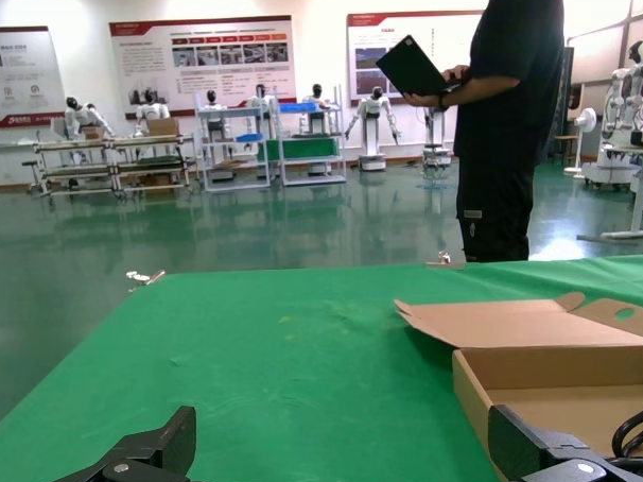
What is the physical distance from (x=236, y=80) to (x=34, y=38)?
8.835ft

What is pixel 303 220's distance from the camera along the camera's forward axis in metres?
4.011

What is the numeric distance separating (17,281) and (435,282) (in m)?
3.295

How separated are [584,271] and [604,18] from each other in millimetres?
6345

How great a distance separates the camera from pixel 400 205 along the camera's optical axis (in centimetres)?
430.8

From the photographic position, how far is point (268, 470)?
360mm

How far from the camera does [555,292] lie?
26.17 inches

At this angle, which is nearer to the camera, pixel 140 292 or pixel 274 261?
pixel 140 292

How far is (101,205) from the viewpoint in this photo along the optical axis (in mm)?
4889

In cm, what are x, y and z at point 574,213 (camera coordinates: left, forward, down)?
(-231.8, 380.8, -24.9)

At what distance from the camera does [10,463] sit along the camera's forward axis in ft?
1.232

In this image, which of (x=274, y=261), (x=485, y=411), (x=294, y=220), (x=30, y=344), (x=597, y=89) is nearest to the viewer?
(x=485, y=411)

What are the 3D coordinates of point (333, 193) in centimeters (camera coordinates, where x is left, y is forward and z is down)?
(-14.2, 489.4, -55.5)

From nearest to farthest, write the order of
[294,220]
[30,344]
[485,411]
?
1. [485,411]
2. [30,344]
3. [294,220]

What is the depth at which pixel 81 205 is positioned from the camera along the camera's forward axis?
4923 mm

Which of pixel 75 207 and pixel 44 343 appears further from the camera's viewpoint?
pixel 75 207

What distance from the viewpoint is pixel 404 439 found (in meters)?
0.390

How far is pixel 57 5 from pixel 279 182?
3785mm

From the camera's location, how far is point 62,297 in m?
2.692

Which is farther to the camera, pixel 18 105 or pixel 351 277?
pixel 18 105

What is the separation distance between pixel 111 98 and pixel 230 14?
2.060 metres

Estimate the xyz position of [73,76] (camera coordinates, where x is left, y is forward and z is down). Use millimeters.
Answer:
(3450, 5678, -2284)

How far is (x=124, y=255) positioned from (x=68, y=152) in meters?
3.136
